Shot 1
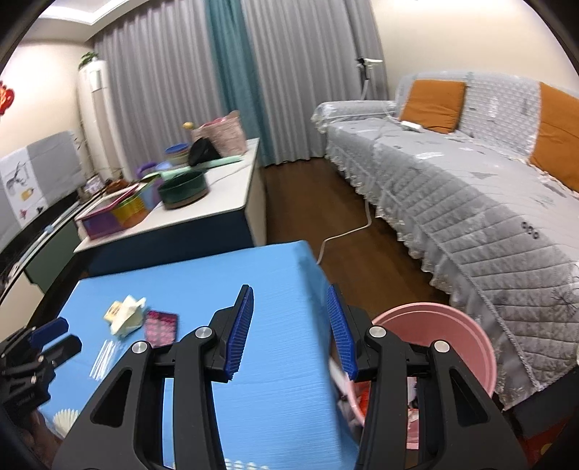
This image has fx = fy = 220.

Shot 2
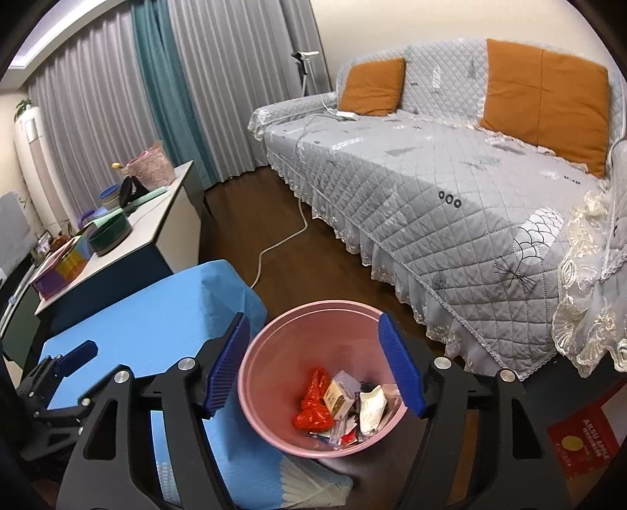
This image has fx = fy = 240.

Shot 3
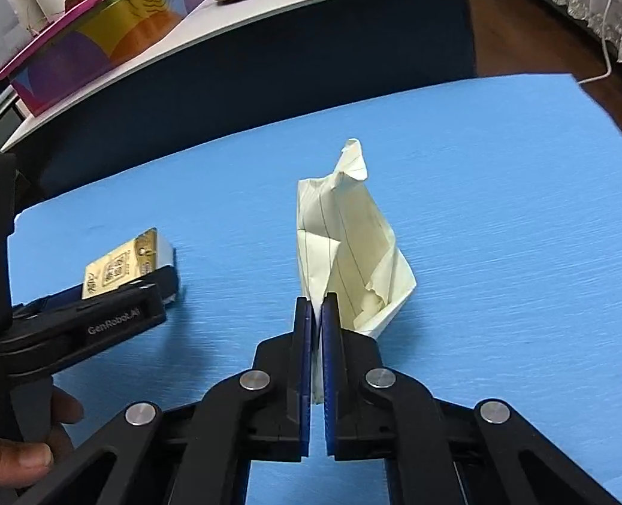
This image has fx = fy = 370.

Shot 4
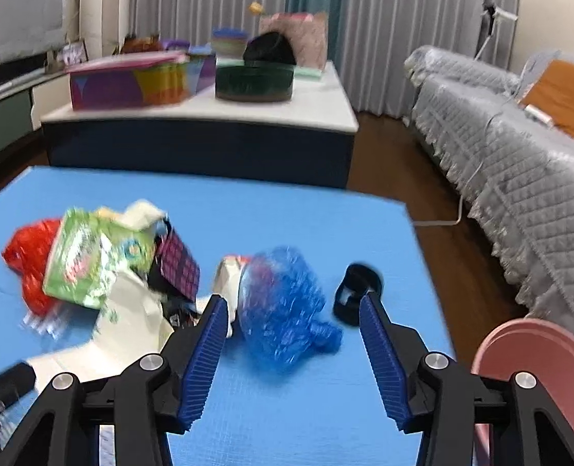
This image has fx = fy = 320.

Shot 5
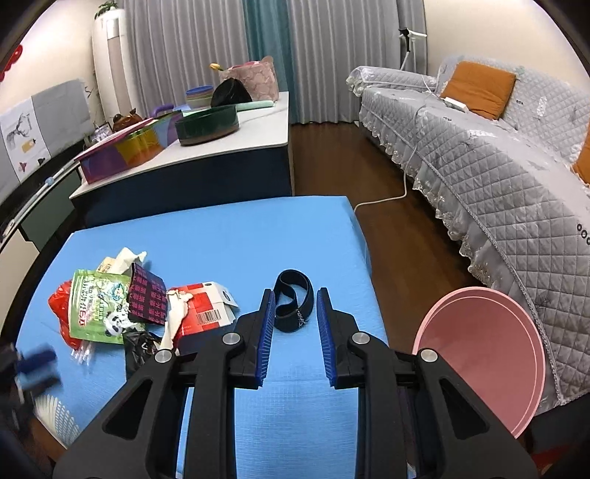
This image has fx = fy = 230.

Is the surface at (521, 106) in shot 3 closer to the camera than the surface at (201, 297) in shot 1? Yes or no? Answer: Yes.
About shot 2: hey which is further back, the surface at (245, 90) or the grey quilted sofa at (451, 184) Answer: The surface at (245, 90).
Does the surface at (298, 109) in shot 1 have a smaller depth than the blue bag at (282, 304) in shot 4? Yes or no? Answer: No.
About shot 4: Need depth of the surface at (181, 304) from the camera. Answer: Approx. 251 millimetres.
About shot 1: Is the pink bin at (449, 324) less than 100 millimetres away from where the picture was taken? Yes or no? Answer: No.
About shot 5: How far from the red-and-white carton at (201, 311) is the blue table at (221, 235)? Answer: Approx. 161 millimetres.
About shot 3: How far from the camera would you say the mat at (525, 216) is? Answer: Approx. 186 millimetres.
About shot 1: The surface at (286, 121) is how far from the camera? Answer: Approx. 2010 millimetres.
